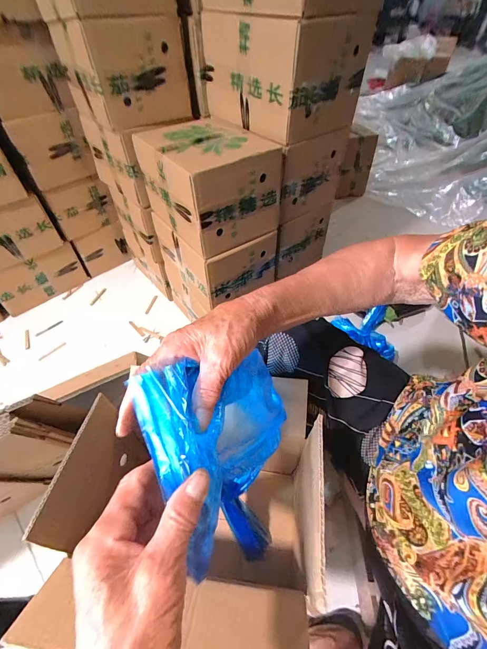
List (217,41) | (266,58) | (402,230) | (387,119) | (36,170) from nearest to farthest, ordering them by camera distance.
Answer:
(217,41) → (266,58) → (36,170) → (402,230) → (387,119)

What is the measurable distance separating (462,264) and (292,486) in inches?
19.59

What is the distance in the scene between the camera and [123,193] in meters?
0.85

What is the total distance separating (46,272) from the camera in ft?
3.37

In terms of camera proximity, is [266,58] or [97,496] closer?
[97,496]

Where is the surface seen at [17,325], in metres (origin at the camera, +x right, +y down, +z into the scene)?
(-0.769, 0.004, 0.995)

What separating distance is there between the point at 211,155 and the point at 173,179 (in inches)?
3.40

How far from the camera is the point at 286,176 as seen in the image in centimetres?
65.6

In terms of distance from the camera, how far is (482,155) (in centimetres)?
166.4

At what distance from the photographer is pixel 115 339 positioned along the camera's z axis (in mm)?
976

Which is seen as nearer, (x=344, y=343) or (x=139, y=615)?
(x=139, y=615)

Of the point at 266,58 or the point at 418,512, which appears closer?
the point at 418,512

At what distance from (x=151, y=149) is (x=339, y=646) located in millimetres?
919

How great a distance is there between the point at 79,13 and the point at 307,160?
0.50 metres

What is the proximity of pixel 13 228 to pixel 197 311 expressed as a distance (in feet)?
2.01

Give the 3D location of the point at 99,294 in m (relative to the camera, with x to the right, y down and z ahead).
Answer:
(-0.541, -0.112, 1.105)

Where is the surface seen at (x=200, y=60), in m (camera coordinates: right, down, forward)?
(-0.095, -0.585, 0.648)

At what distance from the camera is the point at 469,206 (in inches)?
57.14

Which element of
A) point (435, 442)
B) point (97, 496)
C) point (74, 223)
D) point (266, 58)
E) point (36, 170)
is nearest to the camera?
point (435, 442)

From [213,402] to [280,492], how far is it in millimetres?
433

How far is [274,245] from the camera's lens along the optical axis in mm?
758

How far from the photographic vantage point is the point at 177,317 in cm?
102.4

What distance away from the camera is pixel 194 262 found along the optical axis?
2.276 ft
